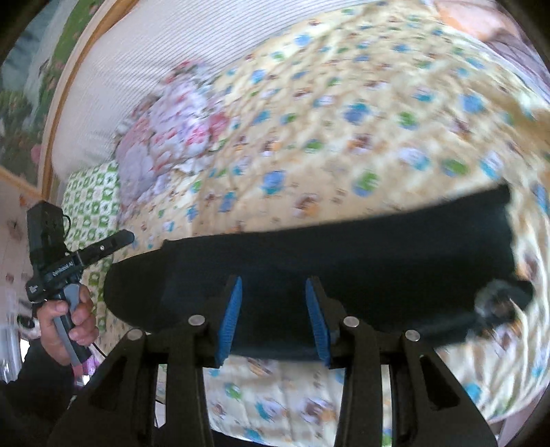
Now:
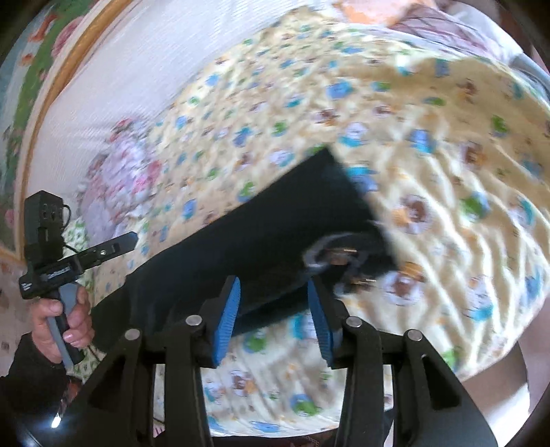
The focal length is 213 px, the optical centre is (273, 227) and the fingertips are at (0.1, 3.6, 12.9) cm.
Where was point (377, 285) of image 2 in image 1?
[494, 336]
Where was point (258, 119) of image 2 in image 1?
[377, 99]
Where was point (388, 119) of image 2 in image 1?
[520, 161]
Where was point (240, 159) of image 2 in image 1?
[355, 140]
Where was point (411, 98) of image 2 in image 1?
[535, 147]
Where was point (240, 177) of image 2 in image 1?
[357, 162]
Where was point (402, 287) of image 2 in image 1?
[506, 340]
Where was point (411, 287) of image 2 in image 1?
[511, 341]
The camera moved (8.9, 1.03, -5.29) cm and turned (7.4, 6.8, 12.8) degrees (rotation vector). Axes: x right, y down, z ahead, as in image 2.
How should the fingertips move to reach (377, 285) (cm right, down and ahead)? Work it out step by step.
Match in image 1: (494, 336)
Lens distortion: too large to triangulate
Estimated depth ~ 13.6 cm
Right of the camera ~ 7.5 cm
Down from the camera ~ 4.2 cm
Offset = (right, down, depth) - fingertips = (7.5, 4.2, 13.6) - (0.1, 3.6, 12.9) = (7.4, 0.6, 0.7) cm
Between the fingers? no
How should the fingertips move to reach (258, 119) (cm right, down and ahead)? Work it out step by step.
Match in image 1: (377, 99)
Lens distortion: too large to triangulate
Estimated depth ~ 28.3 cm
Right of the camera ~ -2.1 cm
Down from the camera ~ -15.8 cm
Offset = (right, down, depth) - fingertips = (-2.1, -15.8, 28.3) - (0.1, 3.6, 12.9) = (-2.2, -19.4, 15.4) cm
Between the fingers? no
